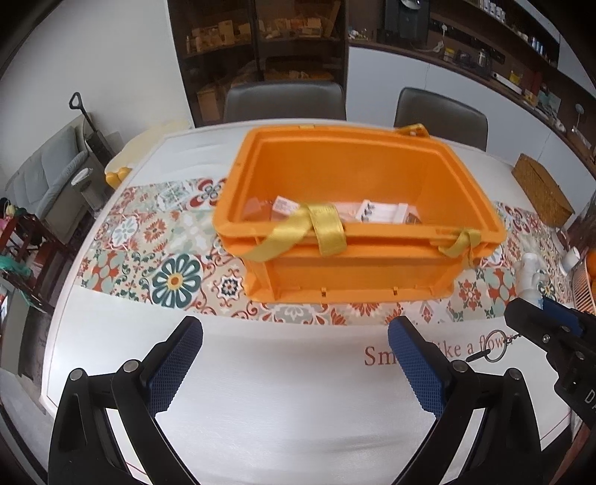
1. Please estimate how far point (367, 281) lies from point (209, 137).
1) 24 inches
2) 14 inches
3) 41 inches
4) 8 inches
1)
2. Let me know the depth of point (209, 397).
1) 9 inches
2) 13 inches
1)
3. For this image, determine the depth of point (209, 137).
1) 46 inches
2) 11 inches
3) 6 inches
4) 23 inches
4)
4. What's the straight distance from point (329, 155) over to point (226, 304)?
1) 10 inches
2) 18 inches
1)
